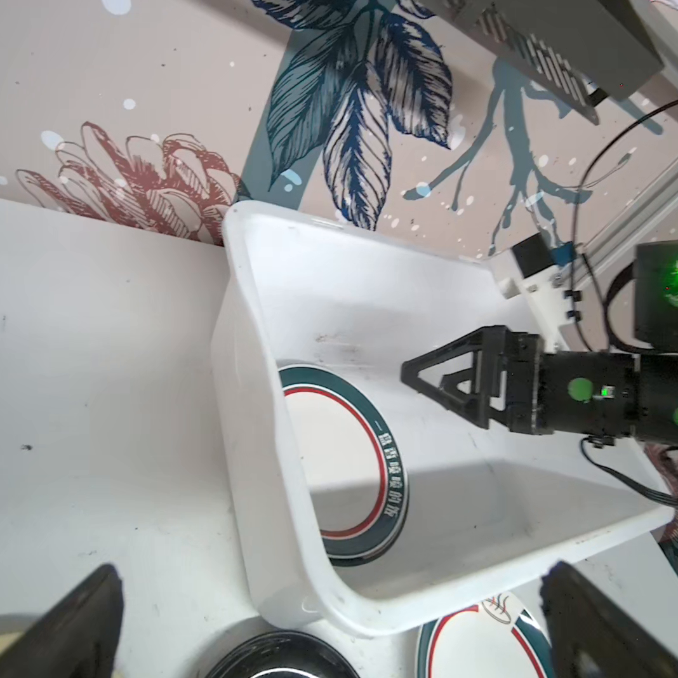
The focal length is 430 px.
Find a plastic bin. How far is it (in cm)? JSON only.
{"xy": [343, 301], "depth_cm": 48.7}
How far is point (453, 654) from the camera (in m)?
0.372
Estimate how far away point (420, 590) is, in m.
0.235
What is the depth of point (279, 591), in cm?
27.7
